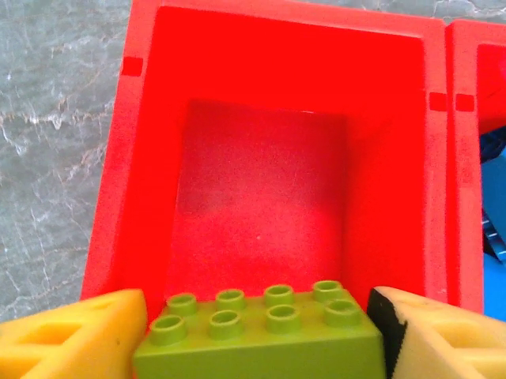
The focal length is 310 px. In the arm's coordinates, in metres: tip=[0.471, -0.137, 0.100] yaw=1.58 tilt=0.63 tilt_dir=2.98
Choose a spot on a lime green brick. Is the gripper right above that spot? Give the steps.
Lime green brick: pixel (280, 335)
Where the gripper would land: (253, 305)
Offset right in the picture ≈ 0.005 m
Offset up in the picture ≈ -0.004 m
Picture right, in the arm's axes = (cos(yaw), sin(yaw)) = (cos(1.58), sin(1.58)) = (-0.009, 1.000)
Picture up, in the arm's axes = (-sin(yaw), cos(yaw)) = (-1.000, -0.009)
Move = offset right × picture right + offset up × picture up = 0.005 × (-0.009, 1.000) + (-0.004) × (-1.000, -0.009) = (0.004, 0.005) m
Target = tip + move = (0.471, -0.137) + (0.004, 0.005) = (0.475, -0.132) m
Length of the move = √(0.004² + 0.005²) = 0.006 m
Lined up (within 0.02 m)? 0.006 < 0.02, so yes
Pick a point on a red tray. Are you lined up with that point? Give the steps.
Red tray: pixel (277, 149)
Where the gripper would land: (253, 305)
Offset right in the picture ≈ 0.024 m
Offset up in the picture ≈ 0.074 m
Picture right, in the arm's axes = (cos(yaw), sin(yaw)) = (cos(1.58), sin(1.58)) = (-0.009, 1.000)
Picture up, in the arm's axes = (-sin(yaw), cos(yaw)) = (-1.000, -0.009)
Move = offset right × picture right + offset up × picture up = 0.024 × (-0.009, 1.000) + 0.074 × (-1.000, -0.009) = (-0.074, 0.023) m
Target = tip + move = (0.471, -0.137) + (-0.074, 0.023) = (0.397, -0.114) m
Length of the move = √((-0.074)² + 0.023²) = 0.077 m
Lined up (within 0.02 m)? 0.077 ≥ 0.02, so no
